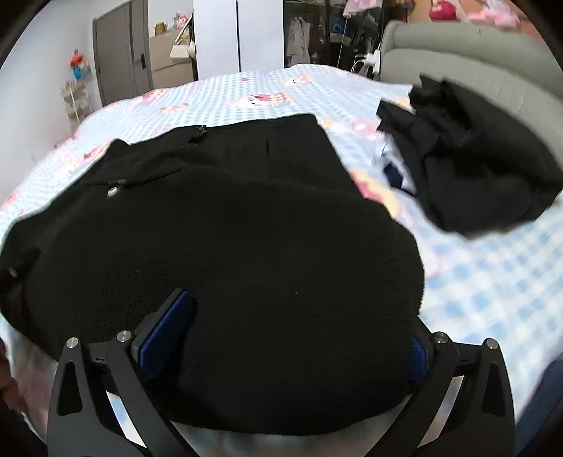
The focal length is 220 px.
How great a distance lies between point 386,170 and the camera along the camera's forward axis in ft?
0.952

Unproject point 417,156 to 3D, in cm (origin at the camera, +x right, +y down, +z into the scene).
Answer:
(17.4, -9.5, 22.6)

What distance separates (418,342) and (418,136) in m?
0.262

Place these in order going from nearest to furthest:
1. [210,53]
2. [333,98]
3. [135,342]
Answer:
[135,342], [333,98], [210,53]

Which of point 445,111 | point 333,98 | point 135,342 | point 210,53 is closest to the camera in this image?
point 135,342

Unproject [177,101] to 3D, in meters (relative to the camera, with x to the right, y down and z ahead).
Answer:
(-0.432, -0.542, 0.707)

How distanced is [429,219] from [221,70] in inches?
79.36

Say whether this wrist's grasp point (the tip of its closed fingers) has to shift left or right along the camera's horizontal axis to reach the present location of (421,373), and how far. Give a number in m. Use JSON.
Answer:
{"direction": "right", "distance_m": 0.050}

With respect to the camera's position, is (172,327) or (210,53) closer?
(172,327)

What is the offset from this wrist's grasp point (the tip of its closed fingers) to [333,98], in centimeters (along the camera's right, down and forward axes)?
(17.1, -47.6, 47.5)

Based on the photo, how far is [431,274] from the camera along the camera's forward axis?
165 millimetres

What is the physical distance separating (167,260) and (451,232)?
278mm

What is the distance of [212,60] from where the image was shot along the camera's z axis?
138.4 cm

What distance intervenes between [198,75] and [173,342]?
6.971 feet

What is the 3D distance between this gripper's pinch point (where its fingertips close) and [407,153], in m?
0.247

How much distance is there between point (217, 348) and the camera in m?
0.086

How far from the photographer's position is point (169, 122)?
549 mm

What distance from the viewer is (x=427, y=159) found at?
0.687 ft

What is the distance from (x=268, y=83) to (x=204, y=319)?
0.986 meters

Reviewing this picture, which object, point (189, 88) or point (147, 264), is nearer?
point (147, 264)

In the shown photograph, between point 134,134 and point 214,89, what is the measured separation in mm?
425

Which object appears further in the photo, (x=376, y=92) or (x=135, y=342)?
(x=376, y=92)

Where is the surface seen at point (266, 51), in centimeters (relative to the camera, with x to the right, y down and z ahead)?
(-12.7, -157.5, 140.3)

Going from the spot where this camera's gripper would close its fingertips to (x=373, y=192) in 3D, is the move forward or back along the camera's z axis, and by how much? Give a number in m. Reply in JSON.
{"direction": "forward", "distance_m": 0.133}

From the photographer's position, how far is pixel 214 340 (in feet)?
0.292

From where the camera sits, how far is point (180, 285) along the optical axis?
115mm

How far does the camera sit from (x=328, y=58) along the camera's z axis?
4.965 feet
